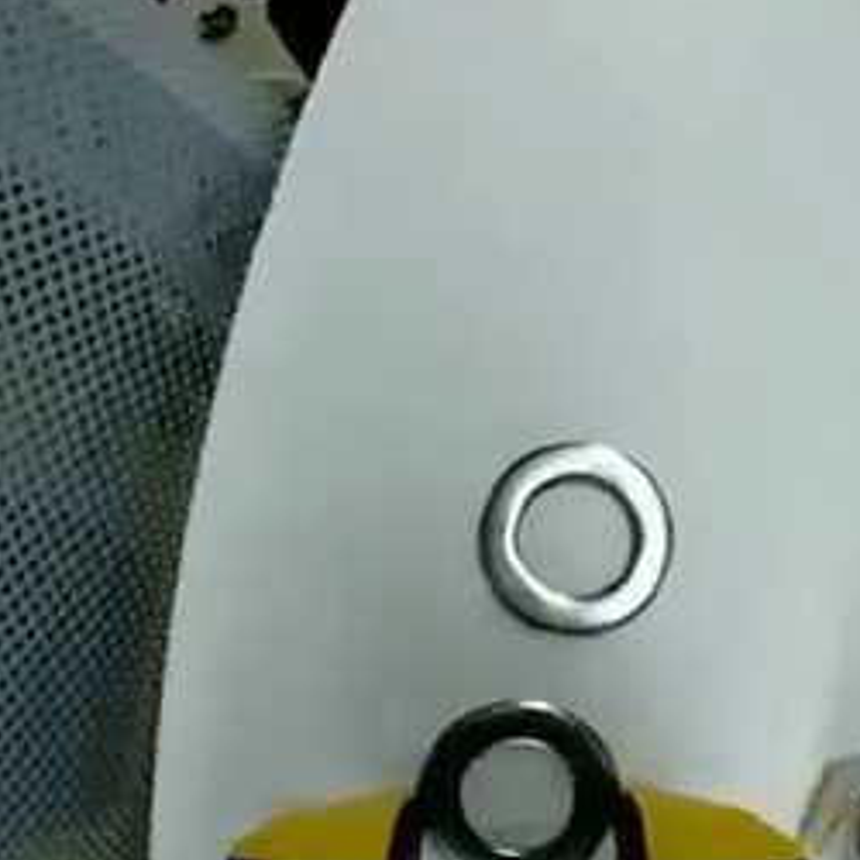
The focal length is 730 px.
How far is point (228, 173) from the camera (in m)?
0.164
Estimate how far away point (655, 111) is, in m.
0.161
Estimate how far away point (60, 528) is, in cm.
14.6
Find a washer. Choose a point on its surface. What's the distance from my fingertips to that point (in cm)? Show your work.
Where the fingertips would meet: pixel (539, 776), depth ≈ 12.8 cm
Washer: pixel (569, 462), depth ≈ 14.4 cm
Forward = object depth - fingertip depth = 14.4 - 12.8 = 1.6 cm
Right of the fingertips ≈ 0.7 cm
Down from the fingertips ≈ -5.9 cm
Straight-line distance = √(forward² + right² + down²) = √(1.6² + 0.7² + (-5.9)²) = 6.2 cm
